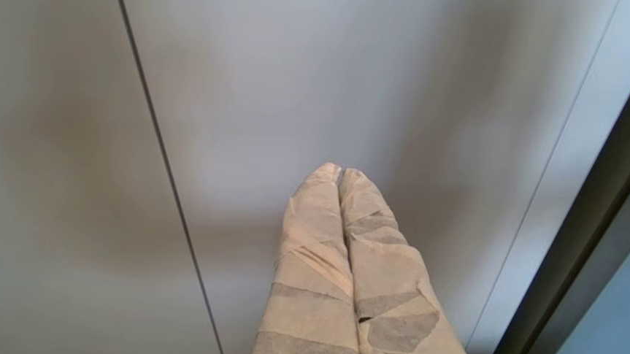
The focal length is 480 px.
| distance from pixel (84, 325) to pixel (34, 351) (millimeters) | 103 |
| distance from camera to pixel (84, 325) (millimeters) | 652 |
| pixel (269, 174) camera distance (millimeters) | 534 |
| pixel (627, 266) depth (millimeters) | 645 |
